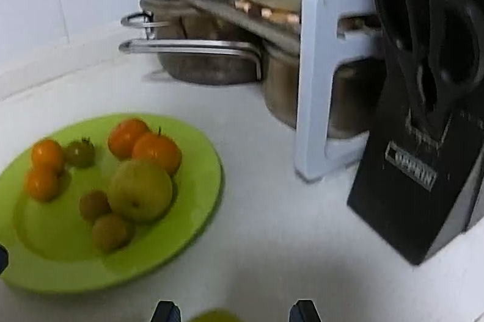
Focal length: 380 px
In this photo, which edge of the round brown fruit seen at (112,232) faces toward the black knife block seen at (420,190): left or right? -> Right.
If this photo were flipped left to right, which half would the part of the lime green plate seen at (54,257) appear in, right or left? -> Right.
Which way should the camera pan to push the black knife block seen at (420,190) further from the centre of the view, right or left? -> Left.
